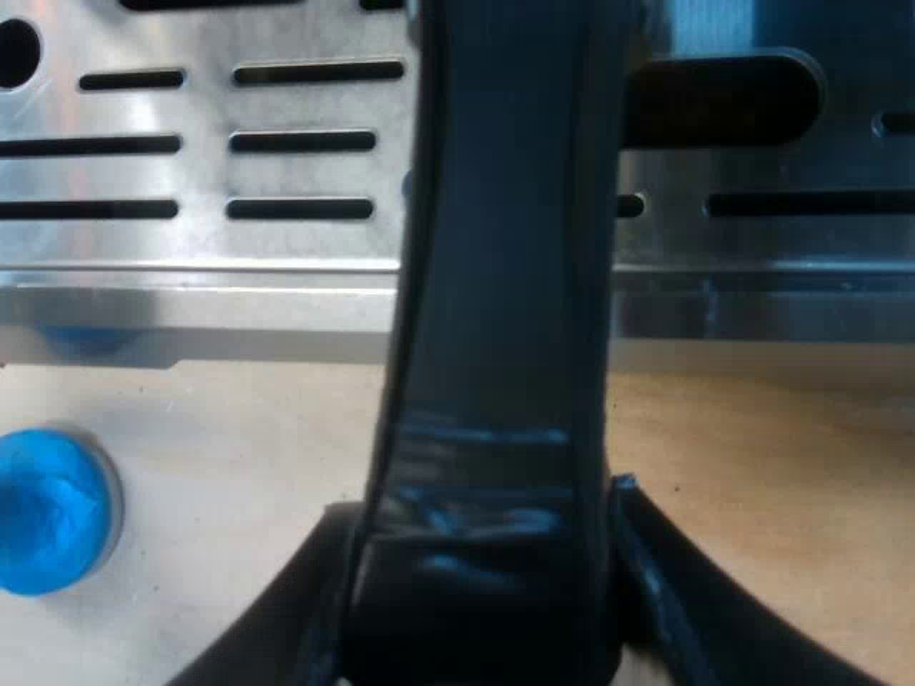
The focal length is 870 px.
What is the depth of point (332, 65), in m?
0.21
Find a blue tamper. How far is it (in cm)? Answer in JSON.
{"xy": [50, 509], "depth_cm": 25.9}
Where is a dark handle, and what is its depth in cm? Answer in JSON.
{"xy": [499, 286], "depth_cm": 9.9}
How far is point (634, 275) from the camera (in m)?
0.19
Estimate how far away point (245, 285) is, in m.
0.21
